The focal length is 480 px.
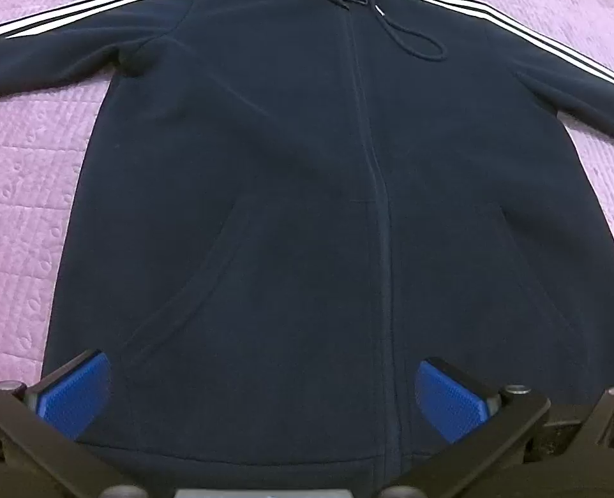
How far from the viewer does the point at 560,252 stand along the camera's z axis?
0.431m

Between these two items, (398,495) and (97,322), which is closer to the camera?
(398,495)

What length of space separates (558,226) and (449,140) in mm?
146

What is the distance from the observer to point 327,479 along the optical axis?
0.320 m

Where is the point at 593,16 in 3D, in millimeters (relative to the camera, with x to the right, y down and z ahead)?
(538, -424, 700)

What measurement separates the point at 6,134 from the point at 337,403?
446 mm

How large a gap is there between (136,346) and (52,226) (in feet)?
0.499

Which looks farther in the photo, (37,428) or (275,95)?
(275,95)

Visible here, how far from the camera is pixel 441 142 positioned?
48.3 cm

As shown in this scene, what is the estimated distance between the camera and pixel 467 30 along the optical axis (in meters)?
0.597

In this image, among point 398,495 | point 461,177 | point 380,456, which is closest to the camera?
point 398,495

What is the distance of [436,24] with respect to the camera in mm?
597

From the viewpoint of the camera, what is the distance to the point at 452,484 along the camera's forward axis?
0.213 ft

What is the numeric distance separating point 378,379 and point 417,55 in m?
0.401

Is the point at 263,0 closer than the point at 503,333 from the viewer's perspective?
No

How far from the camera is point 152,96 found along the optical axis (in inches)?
19.13

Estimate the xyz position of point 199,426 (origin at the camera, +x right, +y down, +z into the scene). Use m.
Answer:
(-0.077, 0.131, 0.331)

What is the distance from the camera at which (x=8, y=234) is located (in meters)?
0.397

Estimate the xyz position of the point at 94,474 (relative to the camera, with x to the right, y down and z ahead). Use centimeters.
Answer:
(-3.2, 3.5, 6.3)

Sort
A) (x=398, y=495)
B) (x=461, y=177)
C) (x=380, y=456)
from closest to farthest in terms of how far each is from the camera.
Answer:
1. (x=398, y=495)
2. (x=380, y=456)
3. (x=461, y=177)

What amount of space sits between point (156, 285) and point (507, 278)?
11.99 inches

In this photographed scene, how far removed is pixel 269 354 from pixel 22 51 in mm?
490

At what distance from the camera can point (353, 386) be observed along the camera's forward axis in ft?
1.168
